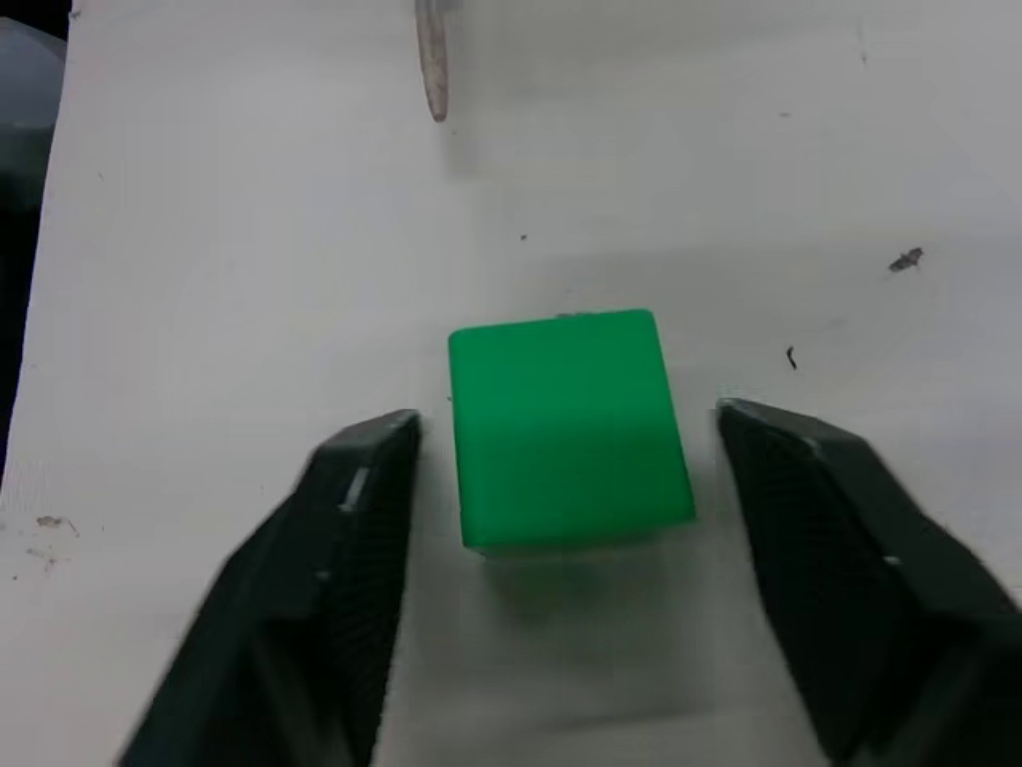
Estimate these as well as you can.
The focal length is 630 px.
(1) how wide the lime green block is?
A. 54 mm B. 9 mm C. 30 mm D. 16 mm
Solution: C
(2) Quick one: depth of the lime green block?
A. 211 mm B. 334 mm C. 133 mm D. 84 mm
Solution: D
